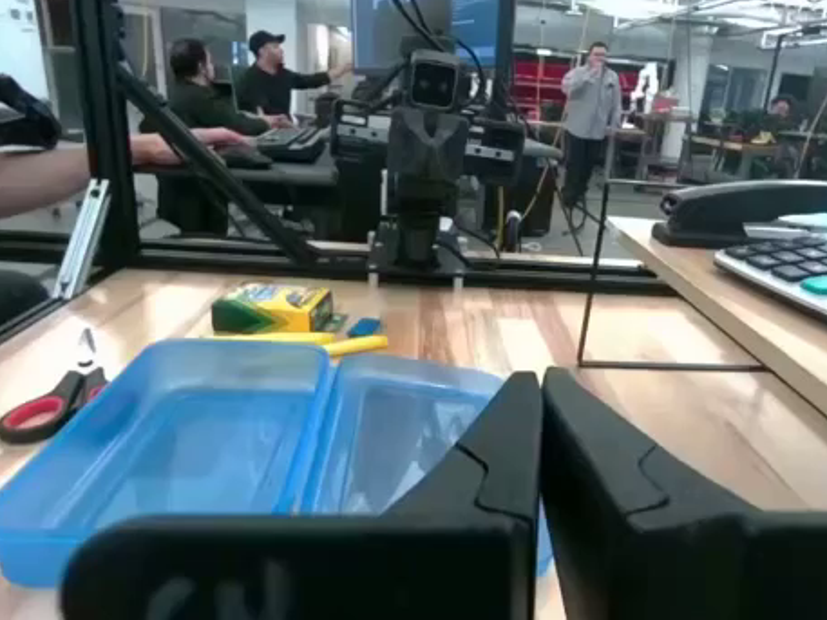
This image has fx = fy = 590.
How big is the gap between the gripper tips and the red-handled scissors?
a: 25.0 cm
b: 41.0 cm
b
